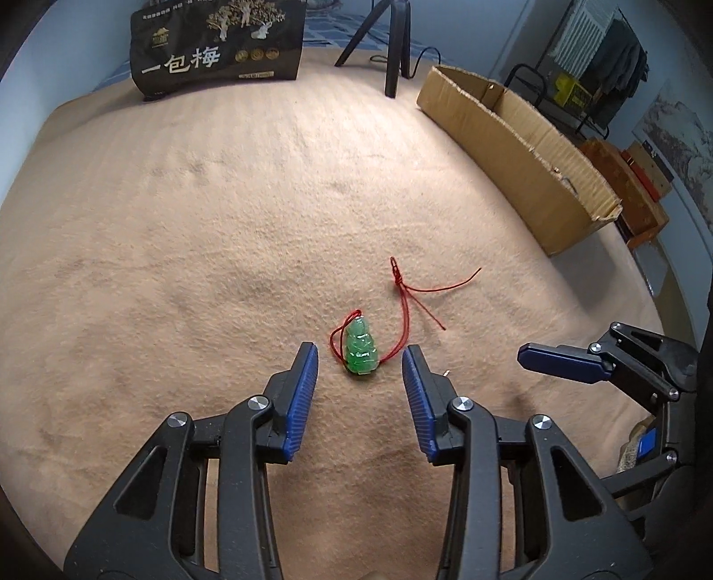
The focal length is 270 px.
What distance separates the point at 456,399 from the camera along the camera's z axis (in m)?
0.079

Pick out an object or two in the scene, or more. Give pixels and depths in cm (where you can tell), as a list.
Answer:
- cardboard box (525, 147): 18.4 cm
- tan blanket (178, 232): 14.8 cm
- tripod (394, 49): 27.0 cm
- red cord (406, 316)
- black bag (218, 45)
- green carved pendant (362, 352): 13.7 cm

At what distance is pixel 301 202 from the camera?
17.8 cm

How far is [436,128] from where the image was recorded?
0.275 meters

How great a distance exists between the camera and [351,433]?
0.119 metres

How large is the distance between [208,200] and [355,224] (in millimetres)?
104

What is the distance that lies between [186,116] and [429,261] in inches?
11.16

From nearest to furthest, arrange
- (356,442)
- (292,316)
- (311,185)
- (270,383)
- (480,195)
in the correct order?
(270,383), (356,442), (292,316), (311,185), (480,195)

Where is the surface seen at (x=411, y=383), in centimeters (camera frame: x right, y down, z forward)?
(2.1, 4.1, 10.3)

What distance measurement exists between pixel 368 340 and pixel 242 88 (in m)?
0.327

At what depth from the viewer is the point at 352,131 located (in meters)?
0.235

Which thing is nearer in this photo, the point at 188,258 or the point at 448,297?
the point at 188,258

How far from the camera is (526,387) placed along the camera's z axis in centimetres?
14.8

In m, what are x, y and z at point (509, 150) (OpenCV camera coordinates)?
(0.139, -0.120, 0.203)

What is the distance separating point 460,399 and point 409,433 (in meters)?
0.060

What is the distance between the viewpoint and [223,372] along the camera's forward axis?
120mm

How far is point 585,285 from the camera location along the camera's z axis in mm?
212

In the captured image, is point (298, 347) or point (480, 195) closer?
point (298, 347)
